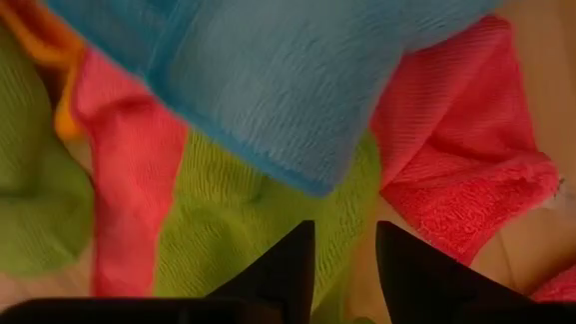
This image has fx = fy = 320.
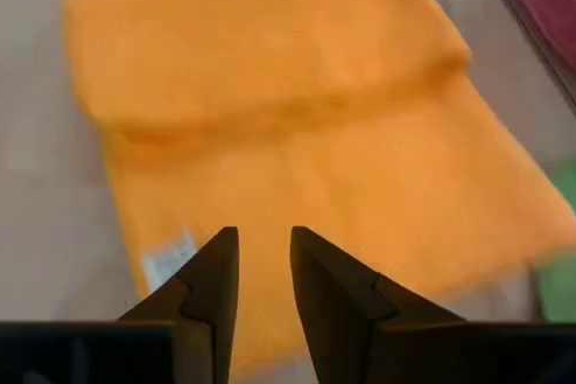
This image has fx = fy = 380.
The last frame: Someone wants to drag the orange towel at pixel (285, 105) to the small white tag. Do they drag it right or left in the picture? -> left
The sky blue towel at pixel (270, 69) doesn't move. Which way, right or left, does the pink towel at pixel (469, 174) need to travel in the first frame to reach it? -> left
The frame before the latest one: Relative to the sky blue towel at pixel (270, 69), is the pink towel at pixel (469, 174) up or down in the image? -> down
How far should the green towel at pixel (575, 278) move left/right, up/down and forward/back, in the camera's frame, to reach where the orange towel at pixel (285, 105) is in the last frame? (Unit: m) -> left: 0.121 meters, up: 0.078 meters, forward: 0.025 meters
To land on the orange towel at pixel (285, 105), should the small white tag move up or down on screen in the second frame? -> up
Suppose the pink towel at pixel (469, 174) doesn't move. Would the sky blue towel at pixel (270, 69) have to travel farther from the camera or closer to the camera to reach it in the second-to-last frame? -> farther
